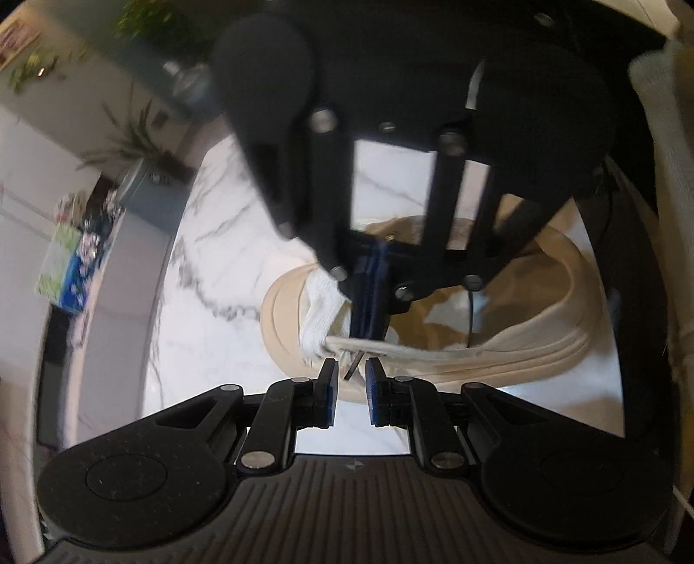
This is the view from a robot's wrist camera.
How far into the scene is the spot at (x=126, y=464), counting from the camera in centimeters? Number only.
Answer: 4.5
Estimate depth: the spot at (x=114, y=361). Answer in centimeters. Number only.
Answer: 111.5
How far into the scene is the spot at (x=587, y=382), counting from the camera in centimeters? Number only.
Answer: 16.3
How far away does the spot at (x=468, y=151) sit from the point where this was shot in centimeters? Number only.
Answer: 7.6
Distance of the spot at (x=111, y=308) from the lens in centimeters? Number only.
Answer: 114.5
